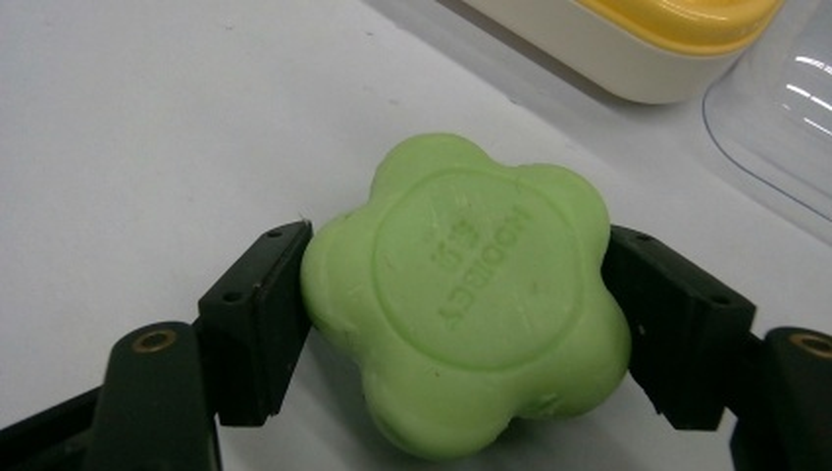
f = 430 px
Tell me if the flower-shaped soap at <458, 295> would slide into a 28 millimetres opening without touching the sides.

no

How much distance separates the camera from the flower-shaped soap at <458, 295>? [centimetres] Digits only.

6.7

